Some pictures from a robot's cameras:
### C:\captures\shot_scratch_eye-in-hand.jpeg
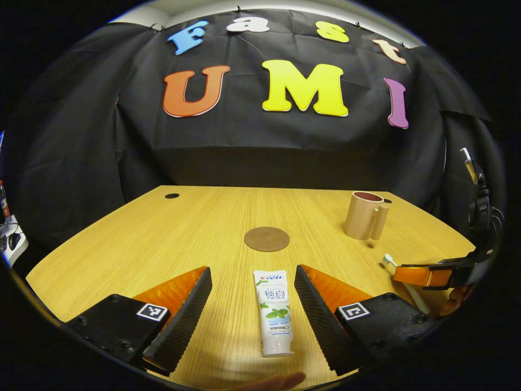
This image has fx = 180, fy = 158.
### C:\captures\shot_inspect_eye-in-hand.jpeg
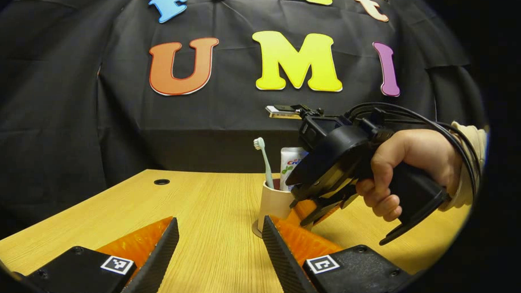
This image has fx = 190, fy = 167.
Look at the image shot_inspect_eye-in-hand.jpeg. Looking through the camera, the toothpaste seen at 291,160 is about twenty-five centimetres away.
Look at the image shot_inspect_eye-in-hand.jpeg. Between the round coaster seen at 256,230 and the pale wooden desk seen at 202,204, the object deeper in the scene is the pale wooden desk.
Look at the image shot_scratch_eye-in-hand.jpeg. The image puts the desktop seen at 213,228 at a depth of thirty-six centimetres.
